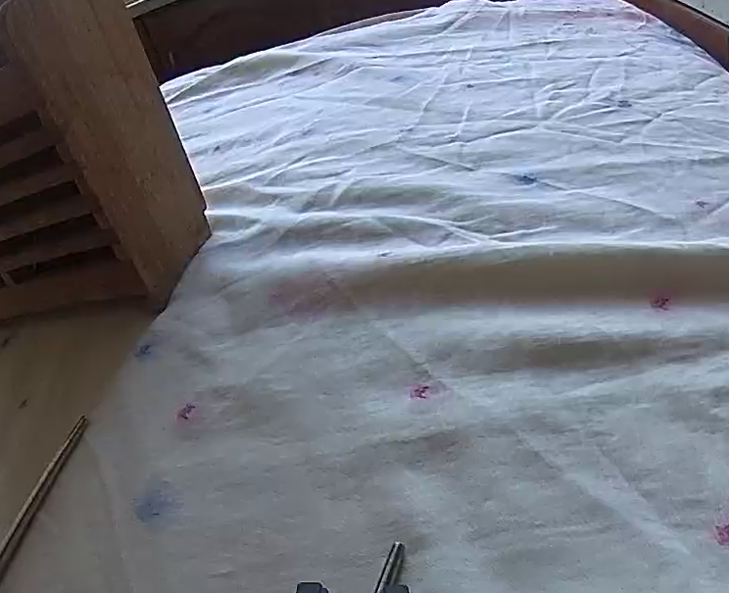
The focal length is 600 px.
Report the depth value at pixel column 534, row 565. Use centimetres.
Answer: 11.9cm
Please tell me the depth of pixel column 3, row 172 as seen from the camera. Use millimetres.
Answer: 199mm
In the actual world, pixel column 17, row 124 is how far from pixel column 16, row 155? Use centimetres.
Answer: 1.4cm
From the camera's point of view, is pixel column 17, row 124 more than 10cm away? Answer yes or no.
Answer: Yes
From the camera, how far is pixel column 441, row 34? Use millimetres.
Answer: 439mm
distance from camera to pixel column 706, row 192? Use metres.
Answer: 0.215m
